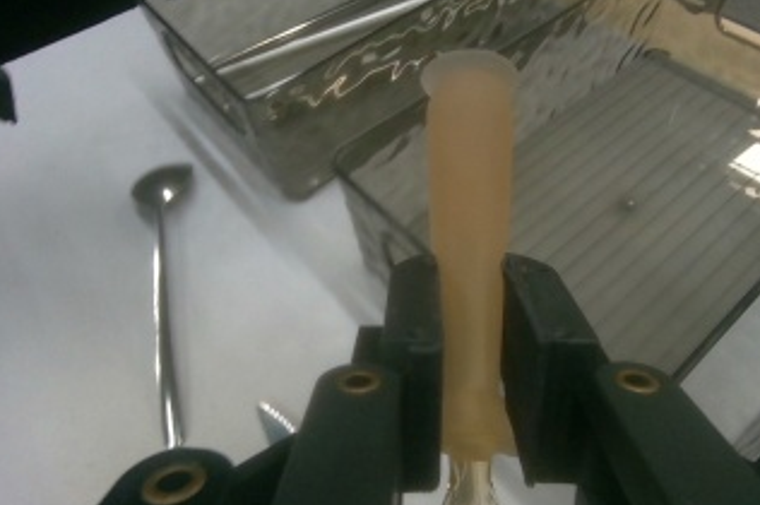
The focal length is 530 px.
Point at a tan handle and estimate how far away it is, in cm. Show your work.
Location: (470, 78)
Endpoints: (470, 51), (470, 458)
Size in the image = 458 − 51 = 407 px
Actual size ≈ 7.3 cm
Distance from the camera = focal length × actual size ÷ size in the image = 530 × 7.3 ÷ 407 = 9.5 cm
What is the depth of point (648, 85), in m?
0.339
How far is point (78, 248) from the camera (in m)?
0.297
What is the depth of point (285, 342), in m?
0.258
